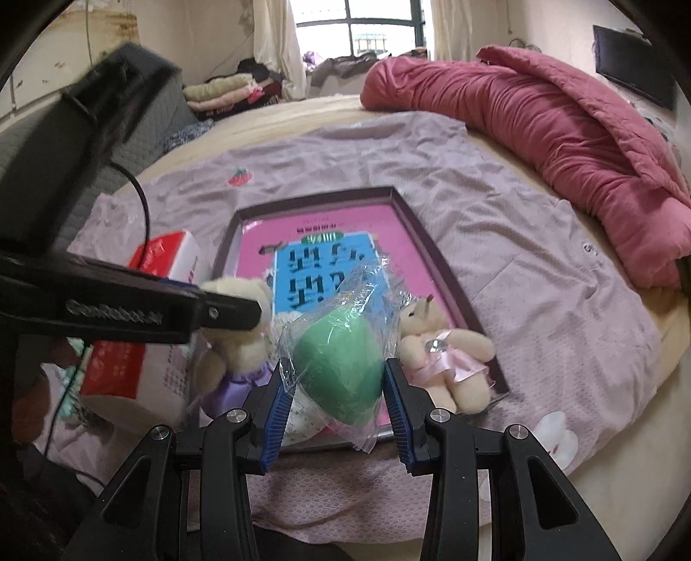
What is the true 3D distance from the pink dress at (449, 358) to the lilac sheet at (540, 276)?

18.3 cm

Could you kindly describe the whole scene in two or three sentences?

The view is of a bedroom, with a pale lilac sheet spread over a bed and a rolled pink quilt on the right. A tray with stuffed toys sits on the bed near a red and white package. Folded clothes or fabrics, curtains and a bright window are visible in the background.

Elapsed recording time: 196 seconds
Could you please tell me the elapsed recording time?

The elapsed recording time is 196 seconds.

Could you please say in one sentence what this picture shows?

A gripper is working over a bed where small stuffed toys rest on a dark-rimmed tray with a pink and blue surface.

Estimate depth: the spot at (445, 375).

14.7 cm

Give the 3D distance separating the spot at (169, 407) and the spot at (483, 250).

33.4 cm

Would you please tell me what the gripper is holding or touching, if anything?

It is holding a green, rounded object wrapped in clear plastic.

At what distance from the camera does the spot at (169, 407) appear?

14.2 cm

